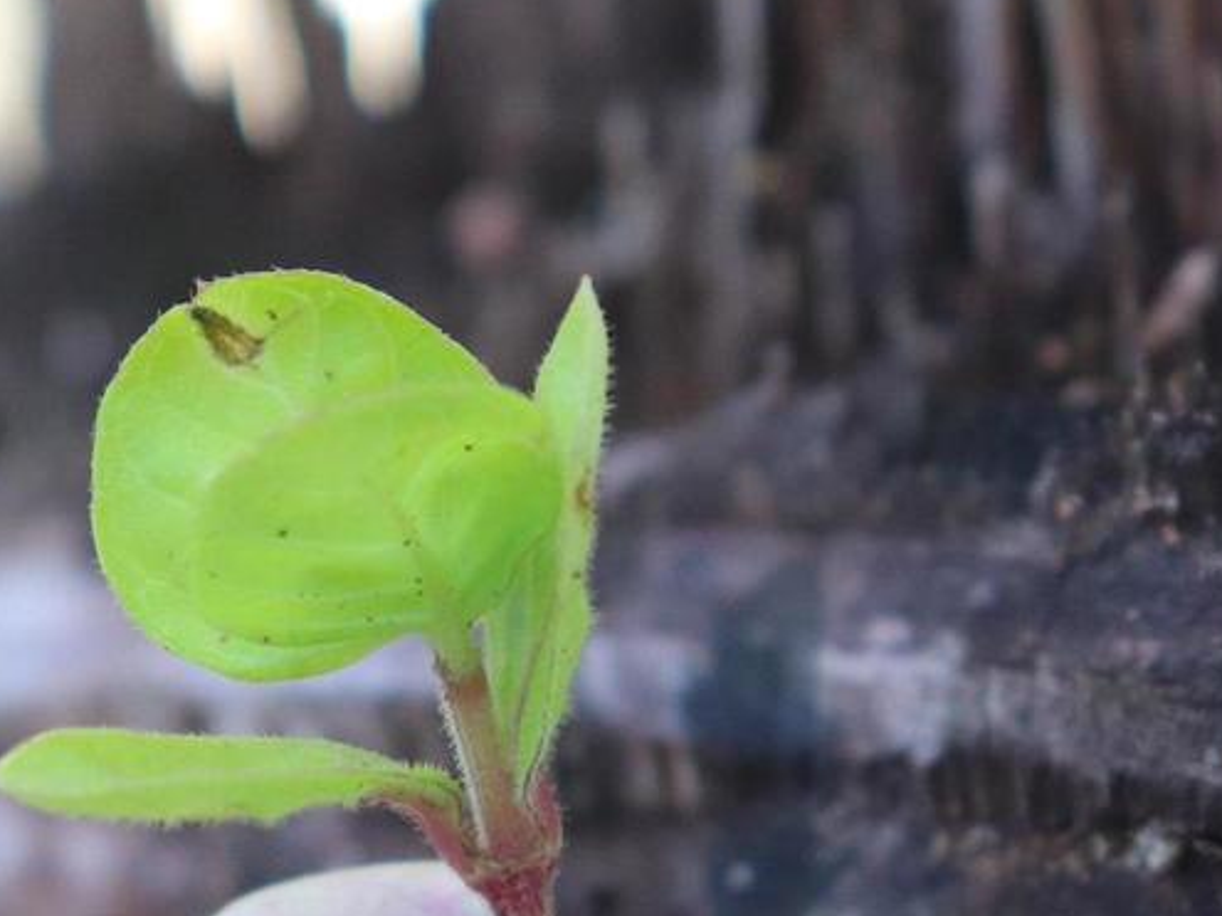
What is the longest dimension of the pale green leaf at [569, 556]? Tell me briefly. Measured end to end, the pale green leaf at [569, 556] is approximately 0.022 m.
